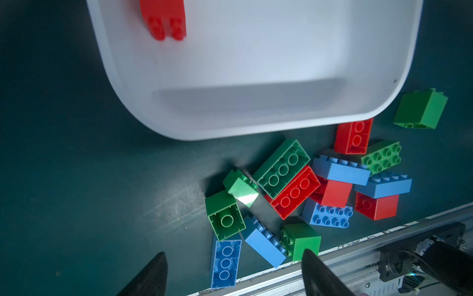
Which border of the image, right or left, is farther from the small green lego located at [381, 157]? left
If this image were rotated 180 degrees, which side of the small green lego located at [381, 157] would the gripper be on, right or left? right
